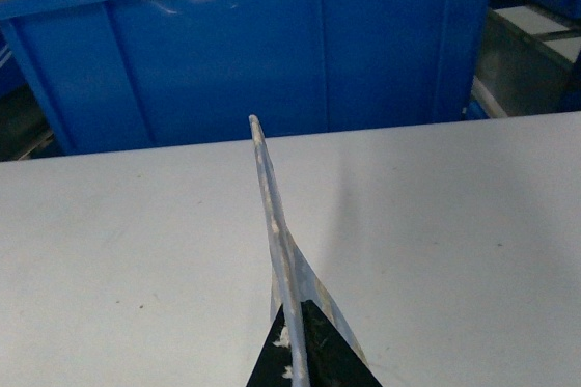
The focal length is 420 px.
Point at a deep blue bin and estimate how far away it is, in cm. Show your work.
Pixel: (135, 59)
Edge pixels: (22, 68), (481, 28)
Span in pixels = √((481 − 22)² + (68 − 28)²) = 461 px
Real span ≈ 42.6 cm
Distance from the camera = focal length × real span ÷ span in pixels = 420 × 42.6 ÷ 461 = 38.8 cm
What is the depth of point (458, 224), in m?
0.261
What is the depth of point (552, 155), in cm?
28.6
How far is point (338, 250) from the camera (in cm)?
26.3
